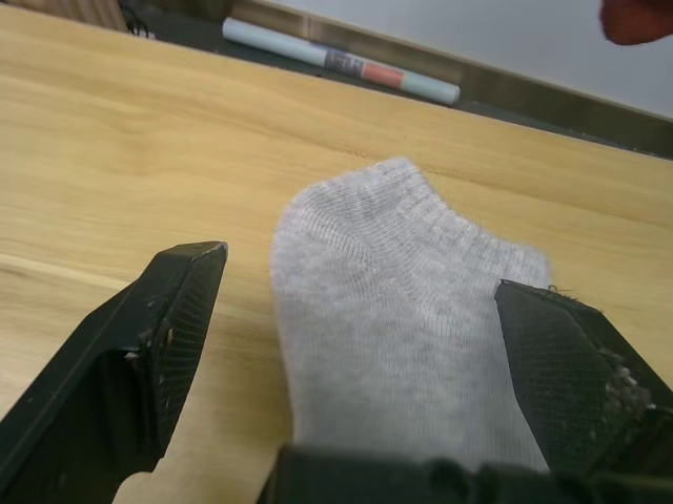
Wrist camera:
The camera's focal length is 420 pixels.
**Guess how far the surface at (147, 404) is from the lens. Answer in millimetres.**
63 millimeters

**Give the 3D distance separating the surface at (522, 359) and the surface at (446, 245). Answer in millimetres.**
50 millimeters

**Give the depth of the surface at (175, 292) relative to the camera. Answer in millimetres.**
69 millimeters

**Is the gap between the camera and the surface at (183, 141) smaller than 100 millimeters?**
no

